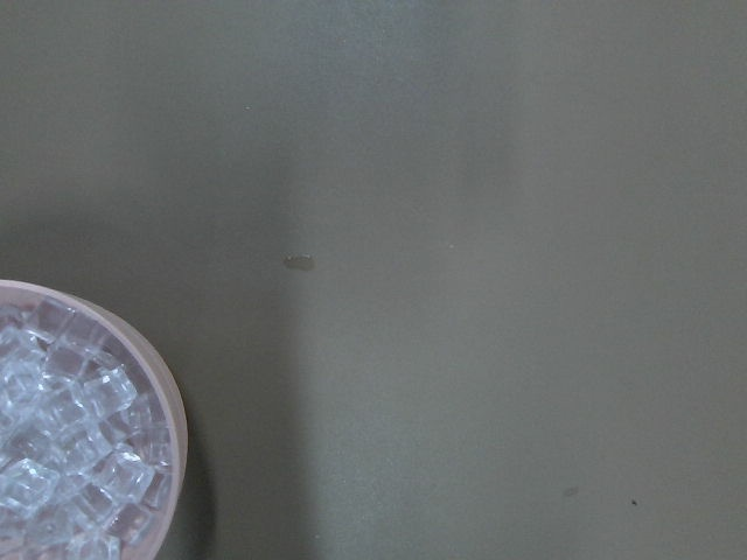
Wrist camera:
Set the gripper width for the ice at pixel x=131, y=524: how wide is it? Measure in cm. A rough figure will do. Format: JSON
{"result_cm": 2}
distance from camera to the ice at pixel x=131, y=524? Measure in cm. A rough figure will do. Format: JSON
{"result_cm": 33}
